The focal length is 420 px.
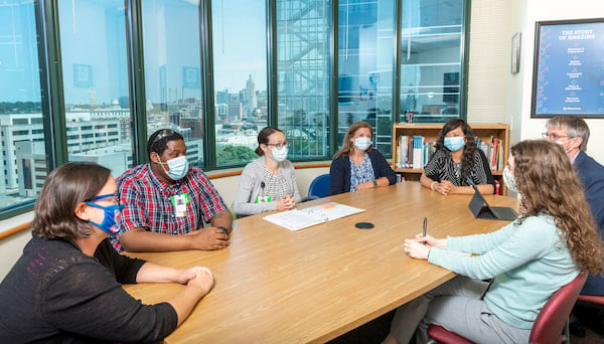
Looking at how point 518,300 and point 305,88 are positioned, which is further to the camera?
point 305,88

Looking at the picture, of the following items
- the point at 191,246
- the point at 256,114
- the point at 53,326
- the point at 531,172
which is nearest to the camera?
the point at 53,326

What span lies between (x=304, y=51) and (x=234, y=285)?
3.75m

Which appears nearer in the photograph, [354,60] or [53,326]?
[53,326]

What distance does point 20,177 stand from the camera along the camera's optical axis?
267cm

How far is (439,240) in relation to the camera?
1.94 m

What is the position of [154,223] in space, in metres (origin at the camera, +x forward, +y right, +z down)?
(2.11, -0.73, 0.26)

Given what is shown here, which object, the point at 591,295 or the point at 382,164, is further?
the point at 382,164

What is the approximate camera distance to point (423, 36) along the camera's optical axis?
4949mm

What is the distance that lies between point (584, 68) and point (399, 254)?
2.96 metres

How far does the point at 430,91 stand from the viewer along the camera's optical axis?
197 inches

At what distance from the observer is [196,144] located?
4.18 m

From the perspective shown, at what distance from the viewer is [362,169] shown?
3.49 meters

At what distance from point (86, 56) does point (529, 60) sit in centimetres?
368

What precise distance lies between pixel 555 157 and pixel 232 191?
3.13 meters

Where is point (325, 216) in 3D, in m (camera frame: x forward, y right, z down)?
(2.39, 0.13, 0.25)

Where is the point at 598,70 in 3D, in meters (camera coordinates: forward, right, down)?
(3.59, 2.51, -0.86)

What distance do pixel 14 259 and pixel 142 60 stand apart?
1.86 meters

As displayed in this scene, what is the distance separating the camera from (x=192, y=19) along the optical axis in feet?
13.1

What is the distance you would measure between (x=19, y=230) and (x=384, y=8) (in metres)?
4.24

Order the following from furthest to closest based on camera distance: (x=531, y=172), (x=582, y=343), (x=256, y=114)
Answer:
(x=256, y=114) → (x=582, y=343) → (x=531, y=172)

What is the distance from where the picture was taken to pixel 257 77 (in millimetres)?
4574

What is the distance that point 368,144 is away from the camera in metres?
3.44
